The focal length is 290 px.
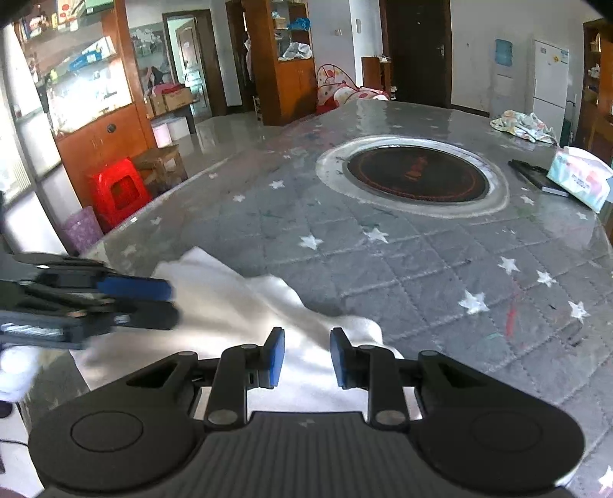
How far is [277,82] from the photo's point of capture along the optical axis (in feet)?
9.180

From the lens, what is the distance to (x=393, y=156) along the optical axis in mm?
453

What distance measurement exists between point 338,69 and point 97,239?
3.358 meters

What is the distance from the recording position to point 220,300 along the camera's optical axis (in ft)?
0.686

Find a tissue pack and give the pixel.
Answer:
(581, 178)

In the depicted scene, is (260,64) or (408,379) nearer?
(408,379)

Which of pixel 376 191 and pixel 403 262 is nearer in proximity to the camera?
pixel 403 262

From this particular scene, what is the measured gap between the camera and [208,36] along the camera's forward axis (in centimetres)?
334.9

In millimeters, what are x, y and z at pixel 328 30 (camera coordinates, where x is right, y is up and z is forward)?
(279, 3011, 2720)

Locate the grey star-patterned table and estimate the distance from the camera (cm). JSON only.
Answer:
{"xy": [422, 261], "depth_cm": 25.1}

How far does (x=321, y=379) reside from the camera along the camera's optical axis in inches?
6.12

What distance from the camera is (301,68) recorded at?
2.980m

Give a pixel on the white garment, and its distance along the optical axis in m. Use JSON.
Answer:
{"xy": [230, 318], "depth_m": 0.197}

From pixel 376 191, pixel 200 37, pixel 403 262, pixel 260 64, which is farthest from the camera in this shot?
pixel 200 37

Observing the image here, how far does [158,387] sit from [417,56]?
183.66 inches

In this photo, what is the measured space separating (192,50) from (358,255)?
530.2 cm

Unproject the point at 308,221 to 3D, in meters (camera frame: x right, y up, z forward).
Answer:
(0.003, 0.049, 0.318)

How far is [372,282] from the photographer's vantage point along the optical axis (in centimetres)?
23.7

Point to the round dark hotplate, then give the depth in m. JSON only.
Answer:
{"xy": [416, 174], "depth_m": 0.394}

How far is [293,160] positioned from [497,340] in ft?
1.338

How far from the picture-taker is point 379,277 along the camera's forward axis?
242mm
